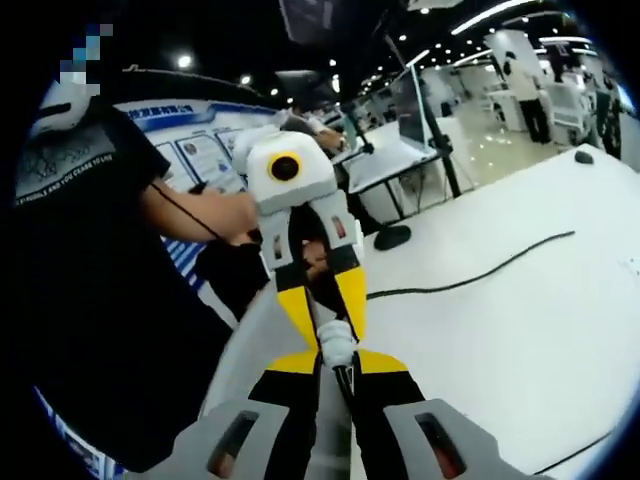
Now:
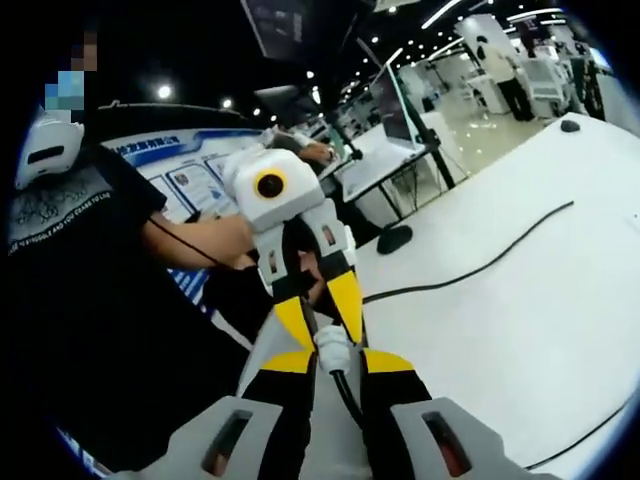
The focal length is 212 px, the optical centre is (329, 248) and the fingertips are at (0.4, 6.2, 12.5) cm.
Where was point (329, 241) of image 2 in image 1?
[339, 233]
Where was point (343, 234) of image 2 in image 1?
[353, 228]
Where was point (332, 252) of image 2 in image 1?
[341, 245]
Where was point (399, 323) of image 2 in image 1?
[393, 323]
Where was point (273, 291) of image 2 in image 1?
[276, 278]
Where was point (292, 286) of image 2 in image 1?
[297, 275]
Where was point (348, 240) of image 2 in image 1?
[358, 235]
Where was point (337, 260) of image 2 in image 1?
[346, 254]
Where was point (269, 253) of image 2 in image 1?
[274, 237]
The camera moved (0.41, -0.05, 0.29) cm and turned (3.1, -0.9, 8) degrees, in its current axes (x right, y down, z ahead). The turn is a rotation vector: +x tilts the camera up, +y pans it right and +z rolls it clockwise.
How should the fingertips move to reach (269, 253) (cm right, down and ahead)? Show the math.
Match in image 1: (274, 237)
Lens distortion: small
Corrected for the turn = (274, 237) rotated by (-3.1, 0.9, -8) degrees = (277, 256)
Parallax in x = 277 - 269 = 8 px, too small to triangulate
Depth ≈ 18.3 cm
Right of the camera = (x - centre x) · depth / focal length = (269 - 329) · 18.3 / 212 = -5.2 cm
Down from the camera = (y - centre y) · depth / focal length = (253 - 248) · 18.3 / 212 = 0.4 cm
Offset = (right, down, depth) - fingertips = (-5.2, 0.4, 18.3) - (0.4, 6.2, 12.5) = (-5.6, -5.8, 5.8) cm
Between the fingers? no
